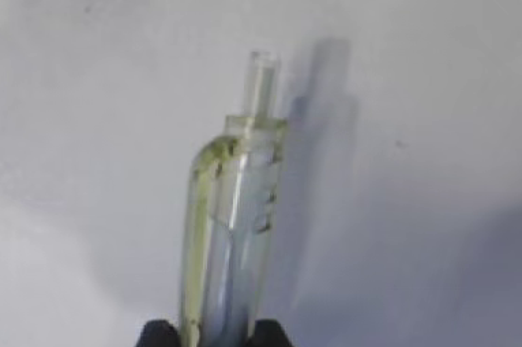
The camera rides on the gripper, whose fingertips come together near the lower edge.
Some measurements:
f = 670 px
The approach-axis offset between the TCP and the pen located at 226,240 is 0.009 metres.
